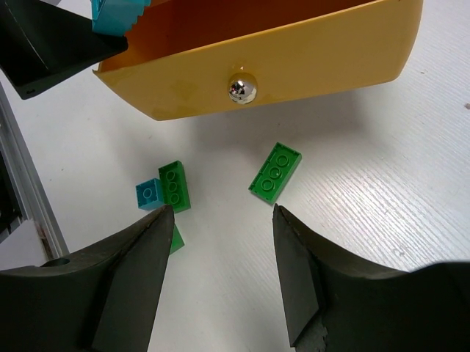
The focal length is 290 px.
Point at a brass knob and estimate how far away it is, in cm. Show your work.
Pixel: (242, 86)
Edge pixels: (243, 73), (243, 104)
Size in pixels = 104 - 73 = 31 px
Physical size ~ 2.1 cm
Depth = focal length * physical size / size in pixels = 290 * 2.1 / 31 = 19.6 cm
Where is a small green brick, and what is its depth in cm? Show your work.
Pixel: (283, 160)
Edge pixels: (260, 197), (290, 149)
Size in pixels = sqrt((290 - 260)**2 + (197 - 149)**2) = 57 px
Physical size ~ 6.5 cm
Depth = focal length * physical size / size in pixels = 290 * 6.5 / 57 = 33.1 cm
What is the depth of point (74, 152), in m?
0.470
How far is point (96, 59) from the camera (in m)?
0.194
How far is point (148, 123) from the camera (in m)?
0.424
